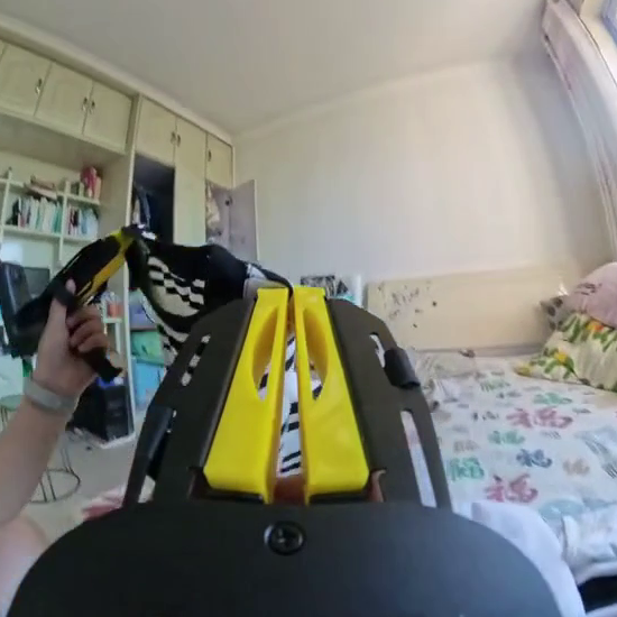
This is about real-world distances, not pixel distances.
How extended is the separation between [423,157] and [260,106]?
1548 millimetres

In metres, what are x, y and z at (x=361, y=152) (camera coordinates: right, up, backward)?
(0.454, 1.276, -2.392)

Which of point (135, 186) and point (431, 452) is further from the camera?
point (135, 186)

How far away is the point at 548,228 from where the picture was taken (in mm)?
1775

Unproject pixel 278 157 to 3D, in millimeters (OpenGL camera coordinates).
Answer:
(-266, 1412, -2751)

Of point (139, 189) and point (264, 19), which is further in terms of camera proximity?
point (139, 189)

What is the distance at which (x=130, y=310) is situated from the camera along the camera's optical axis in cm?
200.3

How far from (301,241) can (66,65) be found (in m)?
2.361

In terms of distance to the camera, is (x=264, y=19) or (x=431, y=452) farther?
(x=264, y=19)

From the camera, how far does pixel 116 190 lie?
2.006 meters

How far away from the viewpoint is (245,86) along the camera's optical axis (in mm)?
2254

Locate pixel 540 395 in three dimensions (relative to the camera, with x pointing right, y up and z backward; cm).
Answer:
(83.2, -31.7, -94.6)

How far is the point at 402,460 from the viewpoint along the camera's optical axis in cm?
6.3

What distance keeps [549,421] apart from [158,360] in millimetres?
2320

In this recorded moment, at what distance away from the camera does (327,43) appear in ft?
6.008

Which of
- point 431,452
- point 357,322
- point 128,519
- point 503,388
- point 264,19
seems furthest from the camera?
point 264,19

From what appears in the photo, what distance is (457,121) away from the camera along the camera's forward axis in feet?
6.679

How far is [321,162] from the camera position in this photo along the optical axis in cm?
255.9

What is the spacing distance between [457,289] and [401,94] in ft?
5.462

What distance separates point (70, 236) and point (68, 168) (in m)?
0.610

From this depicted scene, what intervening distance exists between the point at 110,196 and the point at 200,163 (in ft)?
2.962

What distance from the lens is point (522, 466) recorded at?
0.530 m

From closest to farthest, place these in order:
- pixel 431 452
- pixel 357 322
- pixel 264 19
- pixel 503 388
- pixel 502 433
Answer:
pixel 431 452 < pixel 357 322 < pixel 502 433 < pixel 503 388 < pixel 264 19
